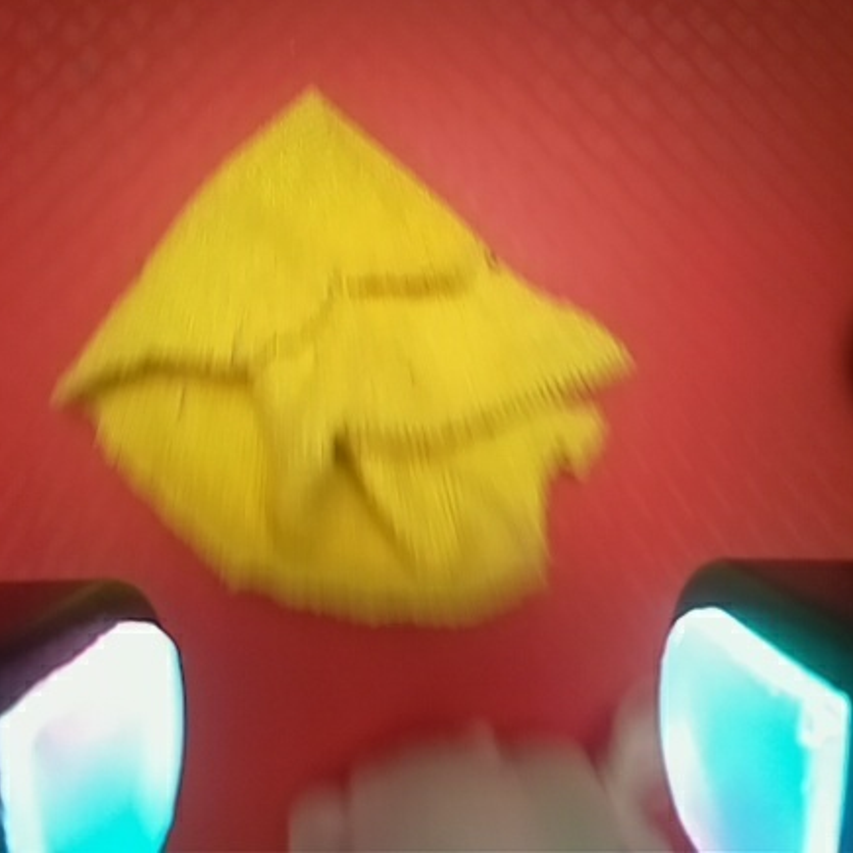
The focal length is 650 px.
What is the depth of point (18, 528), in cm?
16.8
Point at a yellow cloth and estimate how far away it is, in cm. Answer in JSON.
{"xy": [346, 414], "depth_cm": 16.7}
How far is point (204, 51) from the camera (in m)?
0.18
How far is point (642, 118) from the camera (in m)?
0.19
